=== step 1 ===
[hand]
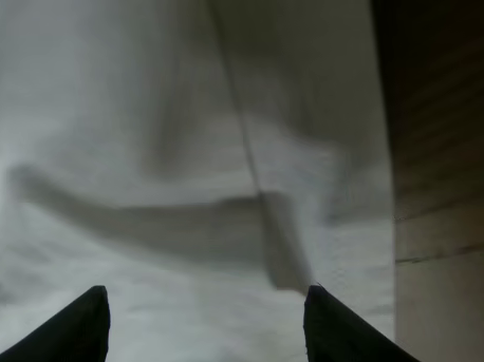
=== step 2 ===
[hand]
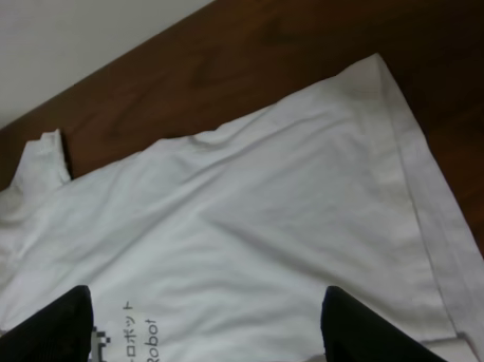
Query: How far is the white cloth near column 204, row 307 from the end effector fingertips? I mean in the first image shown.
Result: around 5.6 cm
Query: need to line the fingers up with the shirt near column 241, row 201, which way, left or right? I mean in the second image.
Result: right
